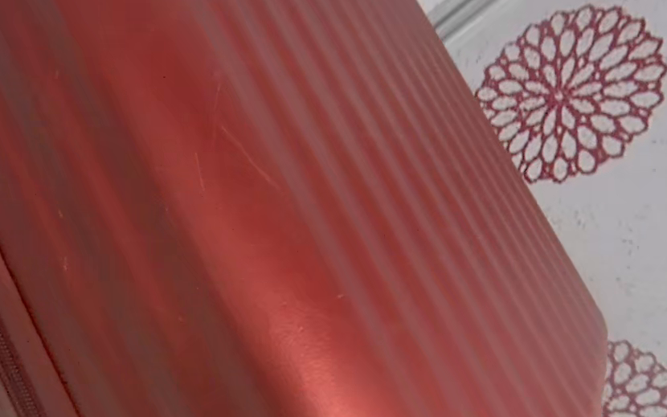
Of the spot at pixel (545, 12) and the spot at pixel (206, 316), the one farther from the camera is the spot at pixel (545, 12).
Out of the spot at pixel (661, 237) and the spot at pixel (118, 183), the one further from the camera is the spot at pixel (661, 237).
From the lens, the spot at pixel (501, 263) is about 0.308 metres away.
